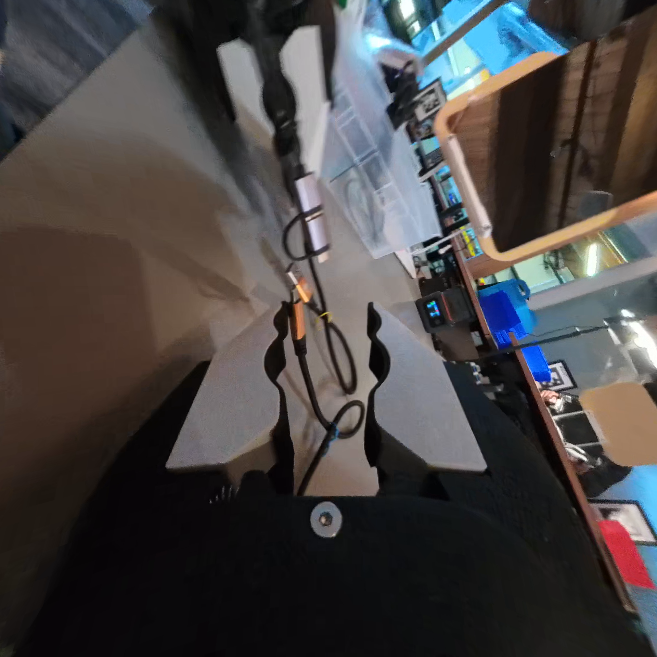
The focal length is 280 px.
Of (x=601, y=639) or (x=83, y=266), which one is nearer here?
(x=601, y=639)

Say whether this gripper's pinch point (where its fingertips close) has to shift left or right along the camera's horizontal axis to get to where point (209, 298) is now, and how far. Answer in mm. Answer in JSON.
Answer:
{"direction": "left", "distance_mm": 69}

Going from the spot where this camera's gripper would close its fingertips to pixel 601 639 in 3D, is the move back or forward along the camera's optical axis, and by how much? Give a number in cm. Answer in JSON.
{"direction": "back", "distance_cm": 11.3}

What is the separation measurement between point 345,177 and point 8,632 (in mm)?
414

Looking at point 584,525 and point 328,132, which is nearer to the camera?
point 328,132

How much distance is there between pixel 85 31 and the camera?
92.1cm

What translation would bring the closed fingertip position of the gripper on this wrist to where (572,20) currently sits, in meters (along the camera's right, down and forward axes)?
(3.434, -4.319, 3.718)

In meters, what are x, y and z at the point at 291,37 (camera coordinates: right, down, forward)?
(-0.023, -0.182, 0.173)

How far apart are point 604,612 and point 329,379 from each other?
19.4 centimetres

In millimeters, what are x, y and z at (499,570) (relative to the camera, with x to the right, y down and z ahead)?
(27, 39, 44)

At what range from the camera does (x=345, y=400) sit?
0.794ft

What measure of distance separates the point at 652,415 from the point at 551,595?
178.9 centimetres

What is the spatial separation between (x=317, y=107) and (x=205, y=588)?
23.4 centimetres

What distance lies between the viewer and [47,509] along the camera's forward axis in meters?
0.086

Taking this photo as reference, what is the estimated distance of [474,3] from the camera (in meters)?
4.640

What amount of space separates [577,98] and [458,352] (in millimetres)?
525

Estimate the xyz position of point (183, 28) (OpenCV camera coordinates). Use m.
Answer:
(-0.118, -0.244, 0.224)

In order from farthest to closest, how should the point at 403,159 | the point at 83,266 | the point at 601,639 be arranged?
the point at 403,159, the point at 83,266, the point at 601,639

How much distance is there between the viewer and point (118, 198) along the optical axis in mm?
136

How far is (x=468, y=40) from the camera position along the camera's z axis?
4.794m

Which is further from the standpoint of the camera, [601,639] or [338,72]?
[338,72]

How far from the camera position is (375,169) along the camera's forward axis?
34.3 centimetres

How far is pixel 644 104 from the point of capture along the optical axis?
0.486m

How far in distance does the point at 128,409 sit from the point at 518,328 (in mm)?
2181

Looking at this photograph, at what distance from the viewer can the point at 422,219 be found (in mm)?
374

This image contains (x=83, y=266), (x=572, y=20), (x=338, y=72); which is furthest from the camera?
(x=572, y=20)

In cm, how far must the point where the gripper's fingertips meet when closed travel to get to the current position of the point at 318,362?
8.6
